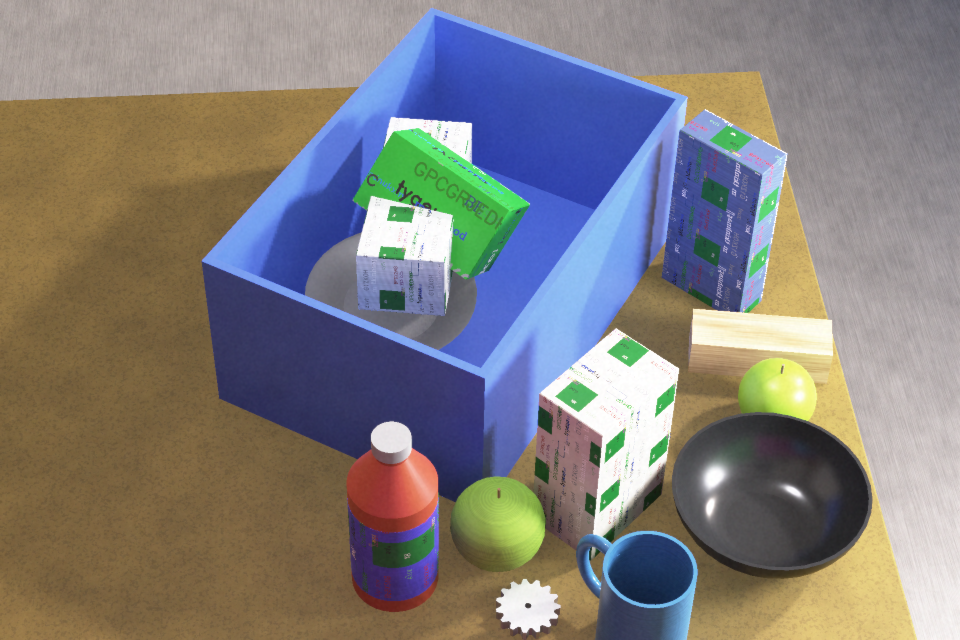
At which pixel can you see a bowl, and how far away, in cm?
(771, 494), 159.9 cm

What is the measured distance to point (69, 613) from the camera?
1512 mm

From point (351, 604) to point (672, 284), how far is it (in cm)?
45.6

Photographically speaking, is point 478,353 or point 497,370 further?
point 478,353

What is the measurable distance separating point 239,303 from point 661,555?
39.8 centimetres

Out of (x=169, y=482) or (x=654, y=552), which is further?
(x=169, y=482)

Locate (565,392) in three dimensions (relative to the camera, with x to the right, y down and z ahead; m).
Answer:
(0.066, 0.056, 1.466)

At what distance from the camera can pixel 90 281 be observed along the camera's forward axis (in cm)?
176.2

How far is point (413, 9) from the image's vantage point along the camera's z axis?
305.0cm

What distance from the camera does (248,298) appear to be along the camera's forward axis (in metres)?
1.54

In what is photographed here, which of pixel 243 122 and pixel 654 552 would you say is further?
pixel 243 122

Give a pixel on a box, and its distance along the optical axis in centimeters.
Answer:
[722,213], 166.6 centimeters

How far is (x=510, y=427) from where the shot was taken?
1.57 metres

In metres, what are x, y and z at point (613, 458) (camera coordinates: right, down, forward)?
(0.103, 0.107, 1.477)

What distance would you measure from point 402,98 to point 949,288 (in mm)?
1144

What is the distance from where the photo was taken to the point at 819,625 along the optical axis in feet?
4.97

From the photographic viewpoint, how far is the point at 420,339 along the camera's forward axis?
5.341 feet

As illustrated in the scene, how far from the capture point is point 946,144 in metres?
2.85

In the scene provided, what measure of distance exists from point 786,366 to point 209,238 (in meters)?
0.56
